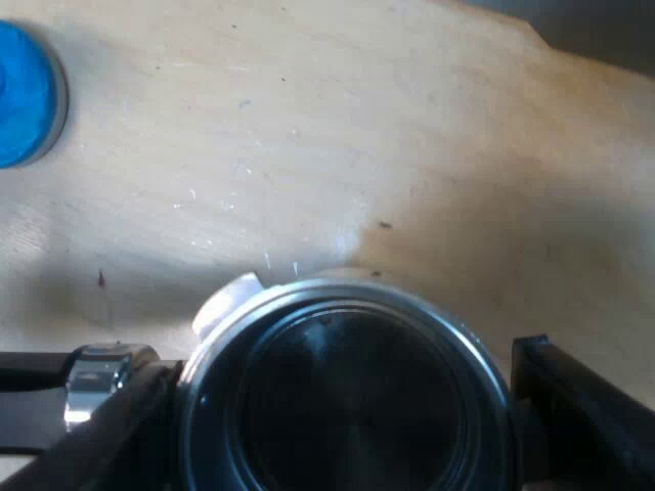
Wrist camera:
(1) What's the front-to-back distance from pixel (438, 332) to pixel (588, 184), relative to the camera?
A. 19 cm
B. 9 cm
C. 4 cm
Solution: B. 9 cm
(2) Figure out whether pixel (281, 367) or pixel (177, 152) is nearer the camera.
A. pixel (281, 367)
B. pixel (177, 152)
Solution: A. pixel (281, 367)
(3) Calculate the distance from pixel (228, 69) to pixel (588, 184).
A. 12 cm
B. 25 cm
C. 3 cm
D. 6 cm
Solution: A. 12 cm
